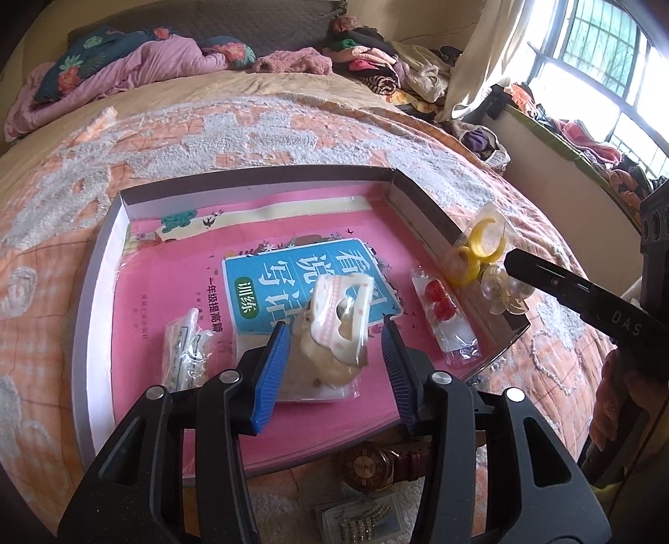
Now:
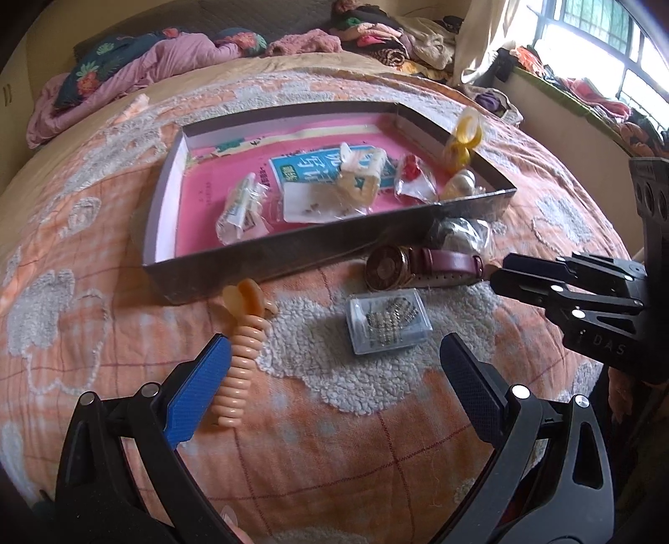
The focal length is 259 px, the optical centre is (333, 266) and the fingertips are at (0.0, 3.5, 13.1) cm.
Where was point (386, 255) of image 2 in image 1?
[365, 454]
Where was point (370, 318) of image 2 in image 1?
[342, 527]
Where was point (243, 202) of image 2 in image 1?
[181, 383]
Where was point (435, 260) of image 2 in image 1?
[423, 465]
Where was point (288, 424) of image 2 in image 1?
out of view
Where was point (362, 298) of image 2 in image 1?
[334, 507]
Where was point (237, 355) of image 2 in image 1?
out of view
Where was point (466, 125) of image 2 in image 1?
[484, 228]
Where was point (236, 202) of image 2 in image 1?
[173, 382]
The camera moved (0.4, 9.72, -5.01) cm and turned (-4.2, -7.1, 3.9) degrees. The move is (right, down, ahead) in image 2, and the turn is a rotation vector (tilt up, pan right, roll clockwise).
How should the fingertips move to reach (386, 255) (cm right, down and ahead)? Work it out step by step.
Match in image 1: (365, 454)
Lens distortion: too large to triangulate
Estimated depth ~ 16.4 cm
Right of the camera = (x - centre x) * depth / focal length = (386 - 333) * 16.4 / 259 = 3.4 cm
Down from the camera = (y - centre y) * depth / focal length = (255 - 266) * 16.4 / 259 = -0.7 cm
From the fingertips = (right, down, depth) - fingertips = (3.4, -0.7, 16.4) - (0.0, 3.5, 13.1) = (3.4, -4.2, 3.3) cm
Between the fingers? no
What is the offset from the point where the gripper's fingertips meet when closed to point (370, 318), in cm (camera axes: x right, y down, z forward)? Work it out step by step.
Match in image 1: (342, 527)
Lens distortion: too large to triangulate
Estimated depth ~ 13.5 cm
Right of the camera = (x - centre x) * depth / focal length = (370 - 333) * 13.5 / 259 = 1.9 cm
Down from the camera = (y - centre y) * depth / focal length = (318 - 266) * 13.5 / 259 = 2.7 cm
From the fingertips = (right, down, depth) - fingertips = (1.9, 2.7, 13.5) - (0.0, 3.5, 13.1) = (1.9, -0.8, 0.4) cm
Between the fingers? maybe
